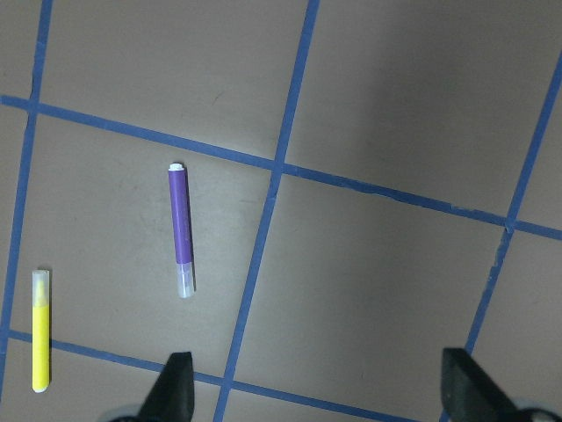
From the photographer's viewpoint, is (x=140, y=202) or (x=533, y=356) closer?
(x=140, y=202)

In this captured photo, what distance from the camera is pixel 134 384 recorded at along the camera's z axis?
1.458 ft

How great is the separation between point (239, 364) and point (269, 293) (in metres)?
0.087

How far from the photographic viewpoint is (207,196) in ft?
1.335

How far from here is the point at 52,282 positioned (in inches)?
16.68

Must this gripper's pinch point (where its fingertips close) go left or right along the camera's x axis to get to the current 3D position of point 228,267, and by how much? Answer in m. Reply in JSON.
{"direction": "left", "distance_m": 0.069}

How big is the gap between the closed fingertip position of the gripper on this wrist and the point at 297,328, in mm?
280

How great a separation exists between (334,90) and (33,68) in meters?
0.286

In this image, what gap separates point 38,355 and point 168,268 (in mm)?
170

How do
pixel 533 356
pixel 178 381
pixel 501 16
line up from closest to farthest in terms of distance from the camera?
pixel 178 381
pixel 501 16
pixel 533 356

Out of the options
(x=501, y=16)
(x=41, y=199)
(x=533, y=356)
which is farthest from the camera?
(x=533, y=356)

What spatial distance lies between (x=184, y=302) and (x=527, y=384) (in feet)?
1.252

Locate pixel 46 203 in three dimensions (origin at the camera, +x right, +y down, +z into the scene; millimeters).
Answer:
(-237, -9, 408)

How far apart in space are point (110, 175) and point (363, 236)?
261 millimetres

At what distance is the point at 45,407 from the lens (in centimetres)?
45.0

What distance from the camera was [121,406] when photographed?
0.449m

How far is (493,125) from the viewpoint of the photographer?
1.290ft

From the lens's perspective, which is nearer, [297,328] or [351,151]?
[351,151]

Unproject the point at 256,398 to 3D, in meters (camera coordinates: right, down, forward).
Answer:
(-0.029, 0.204, 0.447)

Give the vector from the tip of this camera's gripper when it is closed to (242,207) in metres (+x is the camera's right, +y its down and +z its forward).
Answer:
(-0.053, -0.063, 0.248)

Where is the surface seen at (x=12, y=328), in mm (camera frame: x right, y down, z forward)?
(-289, 123, 433)

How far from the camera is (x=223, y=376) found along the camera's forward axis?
442 mm

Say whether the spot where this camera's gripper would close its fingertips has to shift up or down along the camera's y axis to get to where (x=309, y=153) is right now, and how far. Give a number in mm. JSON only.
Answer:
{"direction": "up", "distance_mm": 115}

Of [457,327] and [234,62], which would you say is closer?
[234,62]

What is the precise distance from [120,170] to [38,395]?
0.888 feet

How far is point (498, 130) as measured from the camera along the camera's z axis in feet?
1.293

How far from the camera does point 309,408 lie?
0.449m
